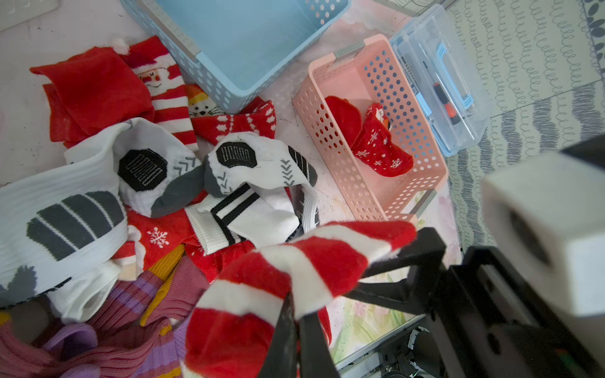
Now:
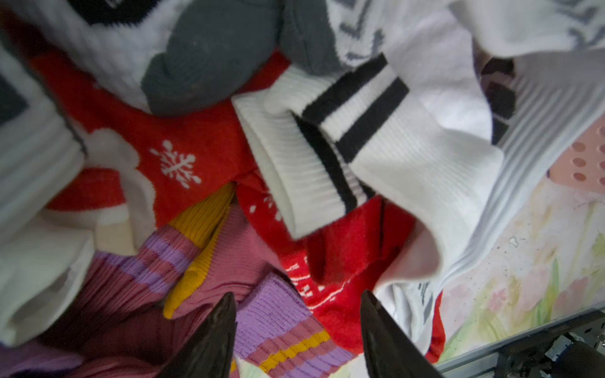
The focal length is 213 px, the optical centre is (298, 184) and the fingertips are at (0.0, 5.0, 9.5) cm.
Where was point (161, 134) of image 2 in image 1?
[154, 225]
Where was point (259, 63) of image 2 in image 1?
[195, 195]
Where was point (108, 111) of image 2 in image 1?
[133, 218]
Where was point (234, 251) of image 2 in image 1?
[183, 278]
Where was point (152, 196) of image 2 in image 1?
[144, 254]
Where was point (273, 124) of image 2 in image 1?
[201, 216]
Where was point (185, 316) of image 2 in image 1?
[152, 324]
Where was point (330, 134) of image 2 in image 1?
[219, 217]
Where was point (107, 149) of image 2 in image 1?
[131, 233]
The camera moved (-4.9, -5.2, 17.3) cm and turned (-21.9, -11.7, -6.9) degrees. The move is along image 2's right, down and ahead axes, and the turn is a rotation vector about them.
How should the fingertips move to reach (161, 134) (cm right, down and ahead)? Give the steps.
Same point in image 1: (154, 225)
Lens distortion: small
Corrected for the turn = (154, 225) rotated by (21.9, 11.7, 6.9) degrees = (210, 129)
Disparity in x = 210 − 161 = 49 px
Pixels from centre = 210 − 298 = -88 px
Depth = (focal length × move right − pixels from centre × move ahead) / disparity = (213 × (-4.9) − (-88) × 17.3) / 49 = (-1043.7 − (-1522.4)) / 49 = 478.7 / 49 = 9.8 cm
Right of the camera ≈ -6.3 cm
Down from the camera ≈ -2.1 cm
From the fingertips = (right, down, depth) − fingertips = (-6.3, -2.1, 9.8) − (0.0, 5.0, 9.5) = (-6.3, -7.1, 0.3) cm
Would the fingertips close on that exact spot? no
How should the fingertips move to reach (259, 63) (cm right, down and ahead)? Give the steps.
Same point in image 1: (195, 195)
Lens distortion: small, but non-square pixels can throw off triangulation
Depth ≈ 9.9 cm
Right of the camera ≈ -1.8 cm
Down from the camera ≈ -5.2 cm
From the fingertips = (right, down, depth) − fingertips = (-1.8, -5.2, 9.9) − (0.0, 5.0, 9.5) = (-1.8, -10.2, 0.4) cm
Would the fingertips close on that exact spot? no
